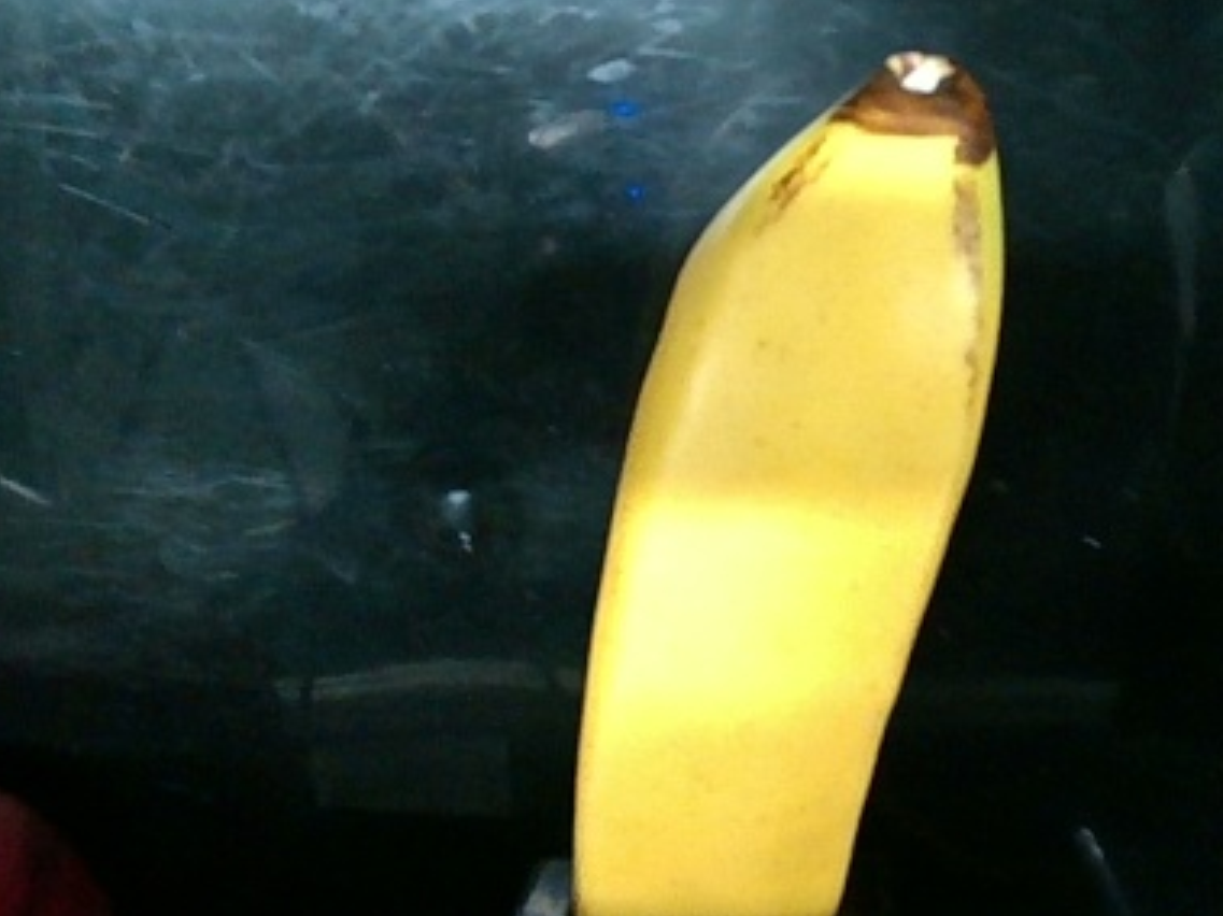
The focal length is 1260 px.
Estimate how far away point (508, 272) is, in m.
0.178
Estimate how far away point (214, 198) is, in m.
0.170
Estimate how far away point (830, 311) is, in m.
0.122
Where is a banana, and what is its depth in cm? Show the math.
Pixel: (814, 398)
Opposite edges: (598, 597), (904, 663)
Size in pixels = √((904 − 598)² + (663 − 597)²) = 313 px
Physical size ≈ 3.3 cm
Depth = focal length × physical size ÷ size in pixels = 1260 × 3.3 ÷ 313 = 13.3 cm
